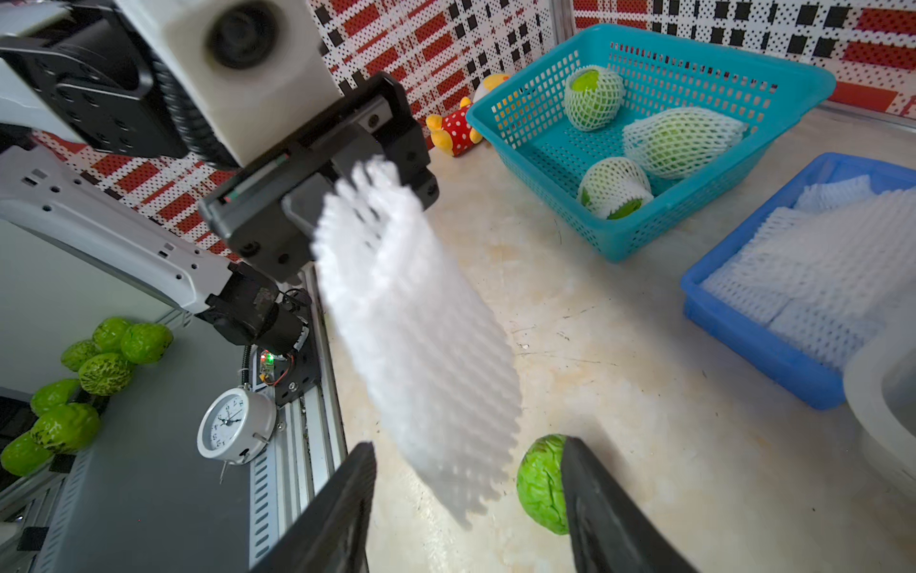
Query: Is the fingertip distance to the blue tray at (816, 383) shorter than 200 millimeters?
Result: no
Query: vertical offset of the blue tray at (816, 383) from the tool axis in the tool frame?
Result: down: 81 millimeters
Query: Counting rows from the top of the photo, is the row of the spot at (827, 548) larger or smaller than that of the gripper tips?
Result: larger
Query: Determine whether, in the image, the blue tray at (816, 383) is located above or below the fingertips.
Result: above
